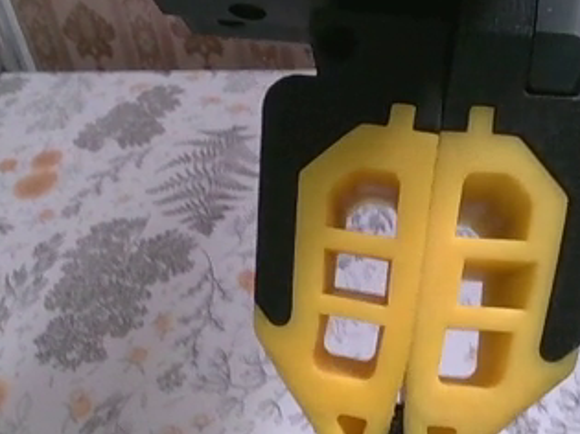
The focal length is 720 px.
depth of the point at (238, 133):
65.6 centimetres.
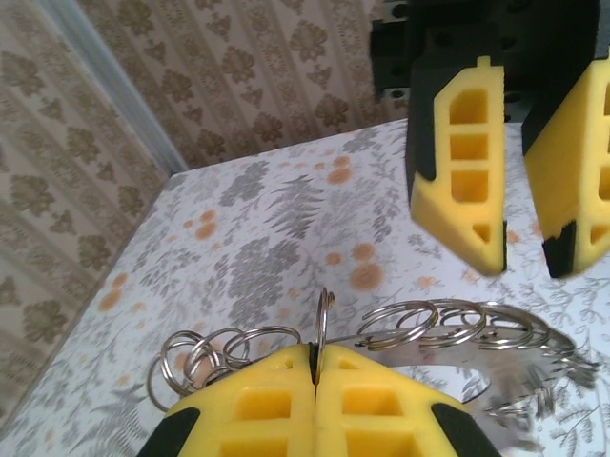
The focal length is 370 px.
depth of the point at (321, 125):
75.2 centimetres.
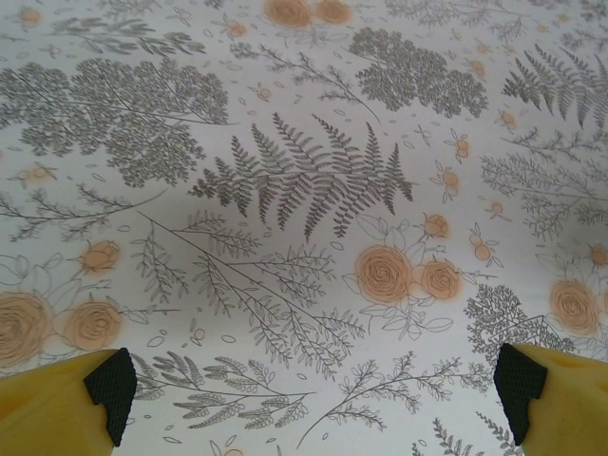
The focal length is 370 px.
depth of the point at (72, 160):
23.4 centimetres.
